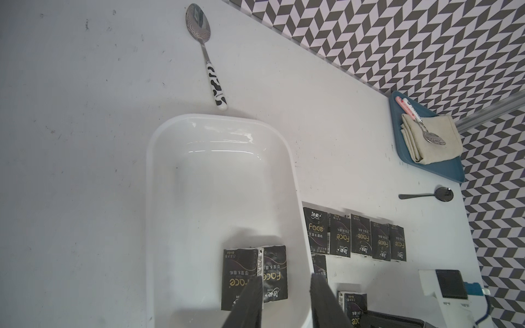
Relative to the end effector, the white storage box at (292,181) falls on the right.
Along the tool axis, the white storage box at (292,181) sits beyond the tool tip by 15.5cm.
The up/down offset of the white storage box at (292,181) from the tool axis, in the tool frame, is 3.9cm down.
